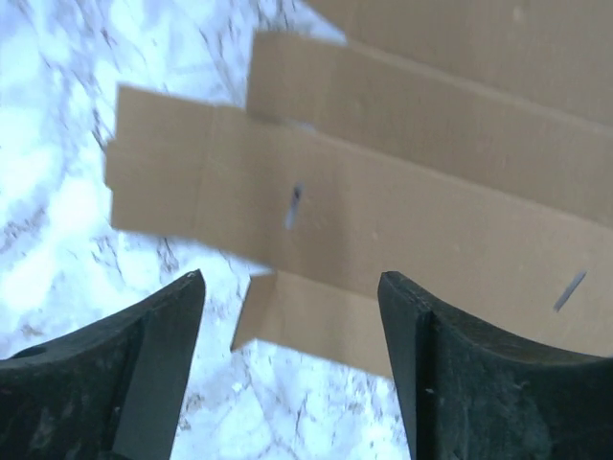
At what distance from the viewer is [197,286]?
0.140m

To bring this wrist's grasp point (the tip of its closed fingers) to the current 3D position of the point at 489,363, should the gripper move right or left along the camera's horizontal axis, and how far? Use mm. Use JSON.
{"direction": "right", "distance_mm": 38}

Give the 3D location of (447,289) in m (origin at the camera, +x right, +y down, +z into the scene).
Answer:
(0.089, 0.037, 0.241)

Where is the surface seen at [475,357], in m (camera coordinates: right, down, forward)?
(0.031, 0.023, 0.069)

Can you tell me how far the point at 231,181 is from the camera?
0.731 feet

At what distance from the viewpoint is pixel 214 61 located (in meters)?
0.268

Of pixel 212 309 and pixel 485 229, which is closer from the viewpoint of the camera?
pixel 485 229

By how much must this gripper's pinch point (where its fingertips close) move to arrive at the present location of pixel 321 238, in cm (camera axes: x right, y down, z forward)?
(1.5, -1.4, 8.8)

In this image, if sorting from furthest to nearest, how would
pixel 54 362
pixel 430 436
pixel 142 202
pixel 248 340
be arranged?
pixel 248 340, pixel 142 202, pixel 430 436, pixel 54 362

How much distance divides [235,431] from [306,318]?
85 millimetres

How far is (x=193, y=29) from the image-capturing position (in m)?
0.270

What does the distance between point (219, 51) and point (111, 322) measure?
0.766 feet

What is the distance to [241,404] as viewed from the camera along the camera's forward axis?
0.243 m

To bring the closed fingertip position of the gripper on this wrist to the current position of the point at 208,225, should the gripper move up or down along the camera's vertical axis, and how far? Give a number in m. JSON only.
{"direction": "up", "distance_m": 0.022}

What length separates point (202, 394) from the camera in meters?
0.243

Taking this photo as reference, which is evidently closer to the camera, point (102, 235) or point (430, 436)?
point (430, 436)

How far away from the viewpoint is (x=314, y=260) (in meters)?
0.245

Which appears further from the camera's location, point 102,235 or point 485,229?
point 102,235

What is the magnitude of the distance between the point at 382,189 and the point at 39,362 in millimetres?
188

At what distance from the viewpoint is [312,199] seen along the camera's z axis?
227mm

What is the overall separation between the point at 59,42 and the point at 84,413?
0.955 feet

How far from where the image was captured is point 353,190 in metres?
0.223

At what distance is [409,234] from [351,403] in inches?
4.62

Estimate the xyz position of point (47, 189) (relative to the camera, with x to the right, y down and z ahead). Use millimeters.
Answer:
(-177, -29, 253)

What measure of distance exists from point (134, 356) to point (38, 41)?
283 mm

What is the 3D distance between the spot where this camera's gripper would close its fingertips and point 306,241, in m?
0.091

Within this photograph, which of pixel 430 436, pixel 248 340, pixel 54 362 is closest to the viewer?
pixel 54 362
